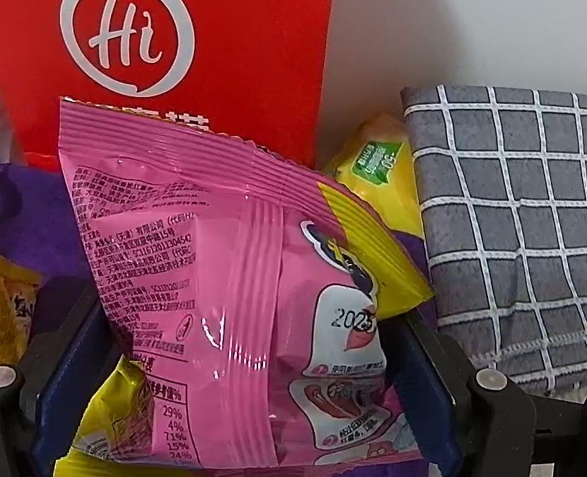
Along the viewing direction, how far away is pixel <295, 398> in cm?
~8.8 cm
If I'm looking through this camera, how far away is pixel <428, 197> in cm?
~28.3 cm
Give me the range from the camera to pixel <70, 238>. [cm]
~29.4 cm
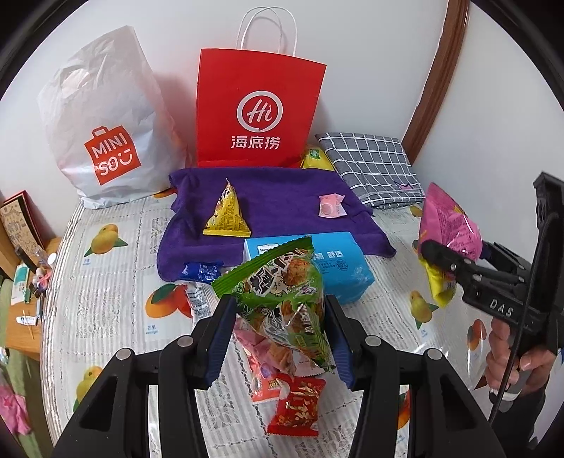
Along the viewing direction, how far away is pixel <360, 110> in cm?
~49.5 cm
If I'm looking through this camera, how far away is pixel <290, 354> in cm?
~16.0 cm
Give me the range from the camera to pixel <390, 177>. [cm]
~53.4 cm
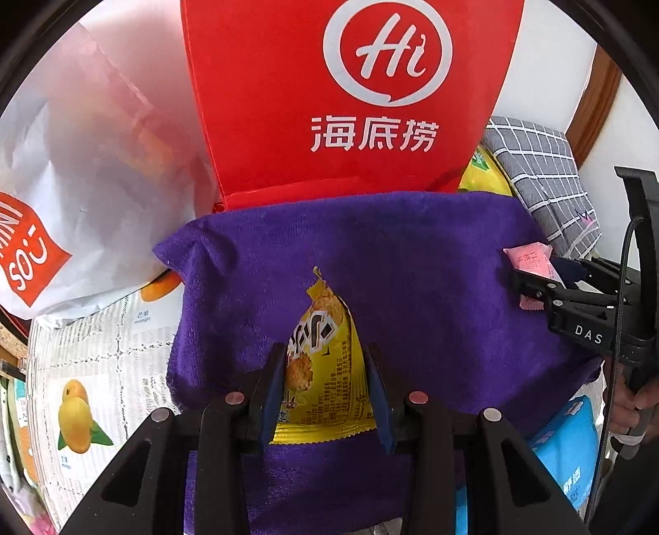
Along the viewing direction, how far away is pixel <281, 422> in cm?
~10.7 cm
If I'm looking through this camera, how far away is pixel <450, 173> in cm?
~19.3 cm
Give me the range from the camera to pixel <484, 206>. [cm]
~21.5 cm
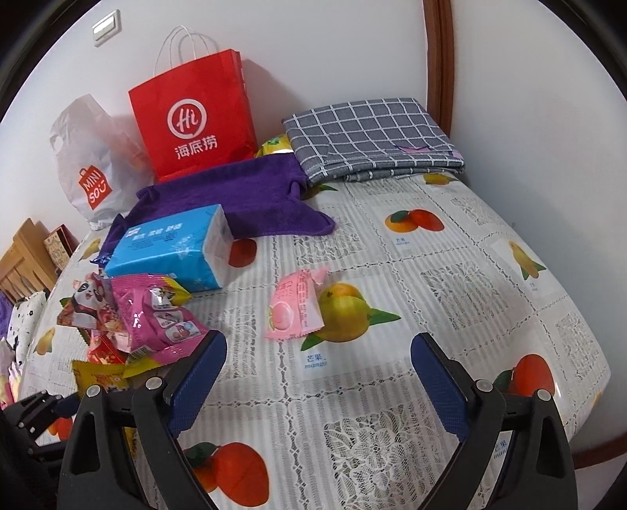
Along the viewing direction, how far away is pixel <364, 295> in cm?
~22.2 cm
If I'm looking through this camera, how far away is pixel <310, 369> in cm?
~17.4 cm
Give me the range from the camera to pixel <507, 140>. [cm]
~32.6 cm
